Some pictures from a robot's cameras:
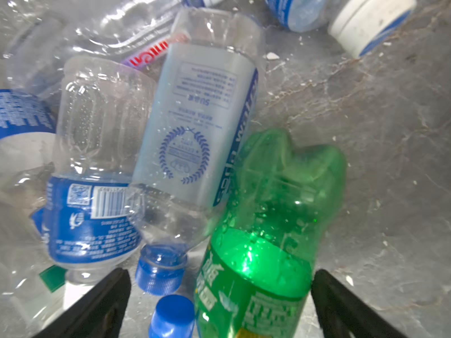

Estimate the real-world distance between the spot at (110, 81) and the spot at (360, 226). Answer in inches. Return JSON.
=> {"estimate_in": 7.4}
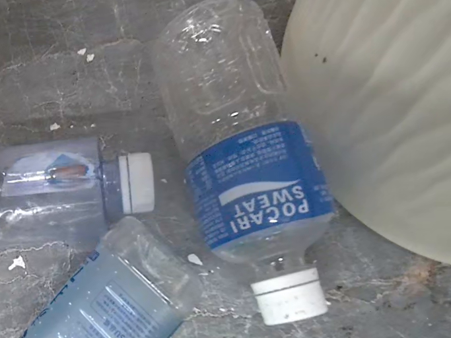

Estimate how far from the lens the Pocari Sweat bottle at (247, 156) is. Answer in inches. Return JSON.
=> {"estimate_in": 9.3}
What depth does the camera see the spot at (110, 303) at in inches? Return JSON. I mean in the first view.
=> {"estimate_in": 2.8}
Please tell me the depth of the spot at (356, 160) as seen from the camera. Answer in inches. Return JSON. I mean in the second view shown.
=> {"estimate_in": 10.3}
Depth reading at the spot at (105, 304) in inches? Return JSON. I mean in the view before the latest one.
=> {"estimate_in": 2.7}
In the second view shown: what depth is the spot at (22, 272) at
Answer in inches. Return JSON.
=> {"estimate_in": 10.1}
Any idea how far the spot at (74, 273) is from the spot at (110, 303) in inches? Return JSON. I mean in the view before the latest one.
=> {"estimate_in": 3.4}
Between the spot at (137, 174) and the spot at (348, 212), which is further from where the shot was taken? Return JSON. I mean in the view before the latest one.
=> {"estimate": "spot at (348, 212)"}
